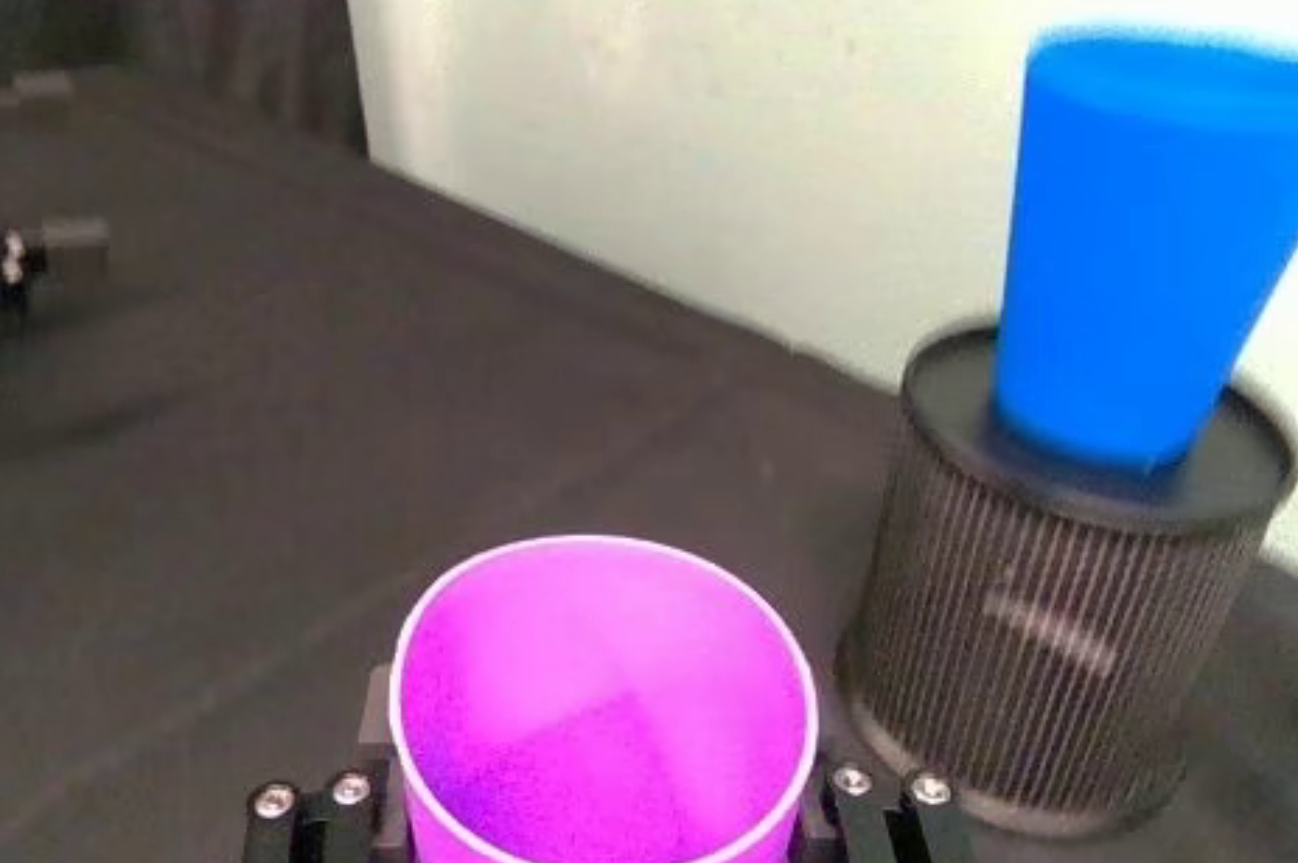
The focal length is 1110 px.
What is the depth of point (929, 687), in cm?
26.9
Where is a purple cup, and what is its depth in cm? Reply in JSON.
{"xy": [604, 704], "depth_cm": 16.4}
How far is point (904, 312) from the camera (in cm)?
77.1
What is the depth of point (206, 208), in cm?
60.0
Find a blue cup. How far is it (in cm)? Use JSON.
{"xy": [1176, 155], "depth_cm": 20.2}
